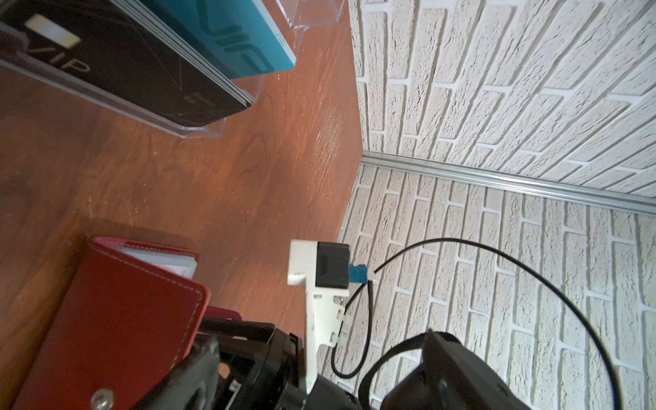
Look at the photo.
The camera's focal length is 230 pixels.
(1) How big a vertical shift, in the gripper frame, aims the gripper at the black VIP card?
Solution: 10.4 cm up.
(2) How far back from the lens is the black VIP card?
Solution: About 8.2 cm.
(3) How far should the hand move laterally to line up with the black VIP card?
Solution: 8.3 cm left.
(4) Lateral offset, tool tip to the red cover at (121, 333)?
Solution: 8.9 cm left.
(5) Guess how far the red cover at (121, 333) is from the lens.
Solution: About 10.4 cm.
